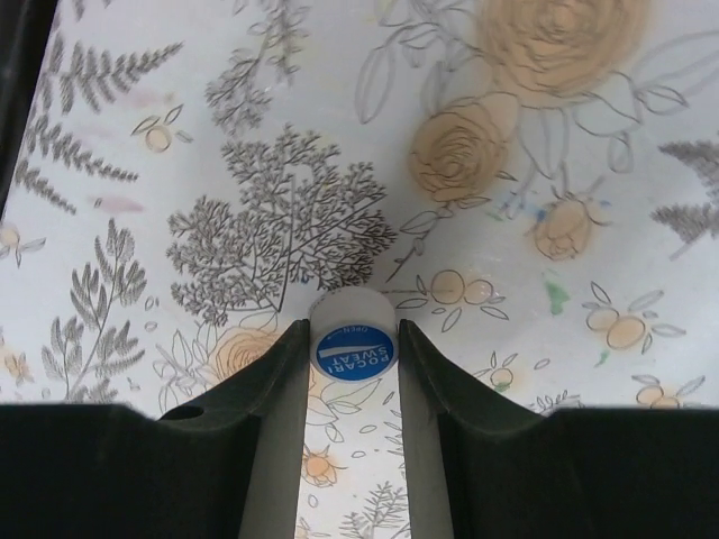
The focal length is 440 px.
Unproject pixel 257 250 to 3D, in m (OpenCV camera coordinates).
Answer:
(-0.034, -0.008, 0.147)

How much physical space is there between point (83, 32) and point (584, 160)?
14.6cm

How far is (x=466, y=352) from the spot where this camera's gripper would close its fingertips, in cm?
4.0

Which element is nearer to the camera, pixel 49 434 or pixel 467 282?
pixel 49 434

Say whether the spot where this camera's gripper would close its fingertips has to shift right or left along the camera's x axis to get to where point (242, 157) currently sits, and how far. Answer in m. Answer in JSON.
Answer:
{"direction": "left", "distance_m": 0.034}

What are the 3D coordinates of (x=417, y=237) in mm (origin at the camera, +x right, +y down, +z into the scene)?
(18, -12, 139)

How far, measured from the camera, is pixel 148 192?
0.14 m

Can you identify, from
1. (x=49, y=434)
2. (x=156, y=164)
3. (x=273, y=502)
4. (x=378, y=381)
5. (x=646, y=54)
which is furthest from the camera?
(x=378, y=381)

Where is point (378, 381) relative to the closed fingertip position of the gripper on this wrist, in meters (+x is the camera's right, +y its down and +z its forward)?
(0.008, 0.021, 0.017)

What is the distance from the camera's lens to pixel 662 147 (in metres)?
0.12

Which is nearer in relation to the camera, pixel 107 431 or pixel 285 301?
pixel 107 431

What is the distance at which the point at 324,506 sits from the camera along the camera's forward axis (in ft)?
0.66

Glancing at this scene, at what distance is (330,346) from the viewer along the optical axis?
133mm

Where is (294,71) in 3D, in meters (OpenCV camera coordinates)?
(-0.018, -0.056, 0.121)

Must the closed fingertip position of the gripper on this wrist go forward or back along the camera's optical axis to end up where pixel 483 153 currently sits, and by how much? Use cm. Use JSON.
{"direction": "back", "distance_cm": 2.4}

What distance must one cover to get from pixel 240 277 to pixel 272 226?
0.077 feet

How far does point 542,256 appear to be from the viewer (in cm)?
13.7

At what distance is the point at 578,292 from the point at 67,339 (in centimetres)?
19.1

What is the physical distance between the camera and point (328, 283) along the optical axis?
0.15 meters

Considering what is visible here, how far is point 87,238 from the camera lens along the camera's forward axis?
15.3 centimetres

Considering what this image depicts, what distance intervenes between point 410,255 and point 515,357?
53 millimetres

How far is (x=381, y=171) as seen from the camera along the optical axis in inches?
5.14

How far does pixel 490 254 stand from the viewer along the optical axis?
138 millimetres

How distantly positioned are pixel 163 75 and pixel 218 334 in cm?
8.9

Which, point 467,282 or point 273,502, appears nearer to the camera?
point 273,502

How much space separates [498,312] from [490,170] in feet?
0.16

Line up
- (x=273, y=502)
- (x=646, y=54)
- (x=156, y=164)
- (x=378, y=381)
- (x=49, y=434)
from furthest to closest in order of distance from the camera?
(x=378, y=381) > (x=156, y=164) > (x=646, y=54) > (x=273, y=502) > (x=49, y=434)
